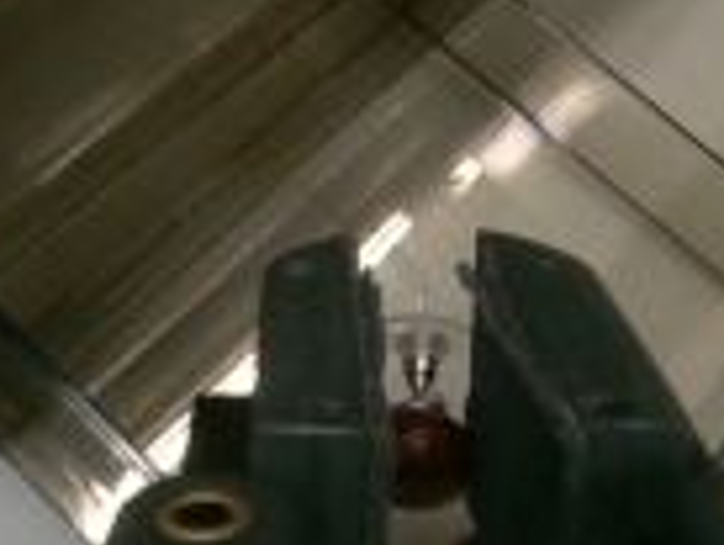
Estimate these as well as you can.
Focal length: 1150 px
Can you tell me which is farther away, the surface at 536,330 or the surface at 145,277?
the surface at 145,277
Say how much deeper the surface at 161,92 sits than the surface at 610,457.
approximately 35mm
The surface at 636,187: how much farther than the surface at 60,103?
approximately 58mm
